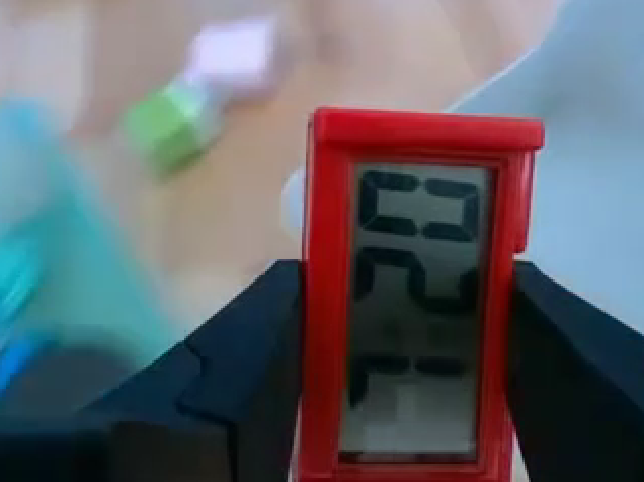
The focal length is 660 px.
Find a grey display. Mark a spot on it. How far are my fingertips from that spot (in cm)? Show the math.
Where the fingertips would meet: pixel (397, 291), depth ≈ 11.0 cm
Grey display: pixel (416, 219), depth ≈ 9.8 cm
Ahead = object depth − fingertip depth = 9.8 − 11.0 = -1.2 cm
Right of the fingertips ≈ 0.2 cm
Down from the fingertips ≈ -1.3 cm
Straight-line distance = √(ahead² + right² + down²) = √((-1.2)² + 0.2² + (-1.3)²) = 1.8 cm
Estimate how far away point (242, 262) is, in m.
0.317
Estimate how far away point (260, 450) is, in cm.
7.0
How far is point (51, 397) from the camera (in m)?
0.179
